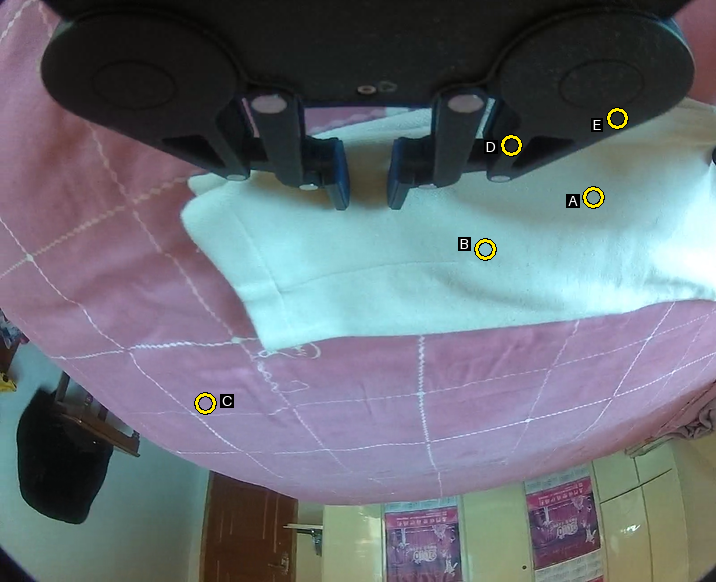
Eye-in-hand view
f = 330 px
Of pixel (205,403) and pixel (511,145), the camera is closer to pixel (511,145).
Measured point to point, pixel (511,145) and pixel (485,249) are 111 mm apart.
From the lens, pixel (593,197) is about 151 mm away.
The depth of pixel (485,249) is 175 mm.
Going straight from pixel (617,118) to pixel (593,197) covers 127 mm.
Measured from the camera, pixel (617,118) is 49 mm away.
